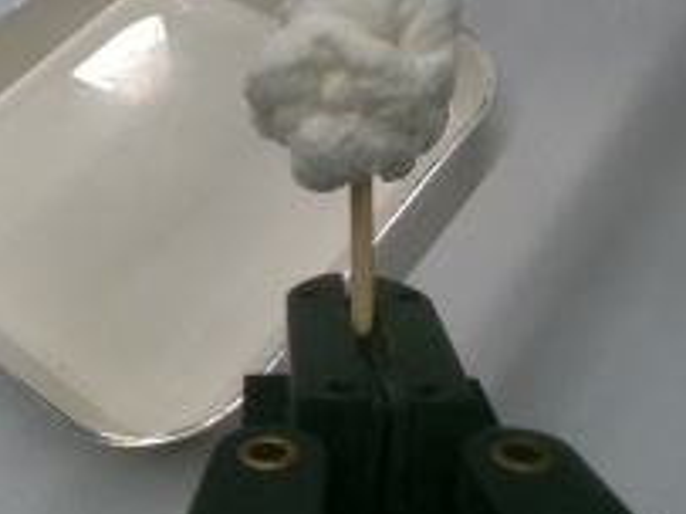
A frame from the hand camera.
Q1. What distance is the spot at 684,113 from the camera at? Reply in plain English.
A1. About 21.3cm.

Q2. What distance is the spot at 52,316 from the camera at? Reply in plain English.
A2. About 18.1cm.

Q3. What distance is the spot at 228,126 from the camera at? Reply in plain English.
A3. About 21.7cm.

Q4. What distance is the spot at 92,86 from the camera at? Reply in plain English.
A4. About 23.0cm.

Q5. What distance is the spot at 380,72 from the camera at? Reply in plain English.
A5. About 8.7cm.

Q6. What distance is the spot at 241,370 from the camera at? Reply in plain English.
A6. About 17.1cm.

Q7. What's the as-the-crow-flies distance from the spot at 684,113 to the spot at 92,86? Reply in plain English.
A7. About 17.5cm apart.

Q8. How distant is the spot at 241,370 from the spot at 228,126? Reply in plain English.
A8. About 8.0cm apart.

